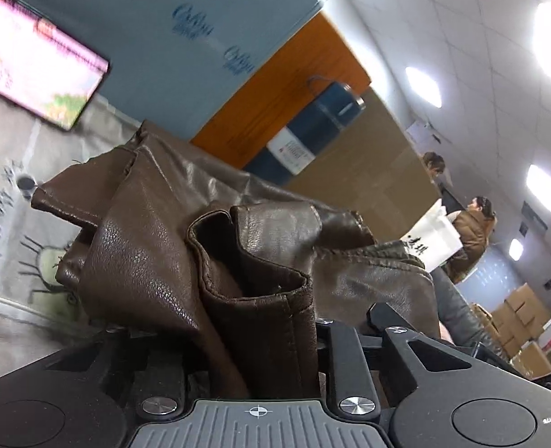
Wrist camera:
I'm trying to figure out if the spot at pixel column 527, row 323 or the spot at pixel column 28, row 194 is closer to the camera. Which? The spot at pixel column 28, row 194.
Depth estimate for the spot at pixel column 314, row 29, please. 41 cm.
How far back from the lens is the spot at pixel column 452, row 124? 401 cm.
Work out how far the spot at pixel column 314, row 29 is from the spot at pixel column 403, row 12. 338 cm.
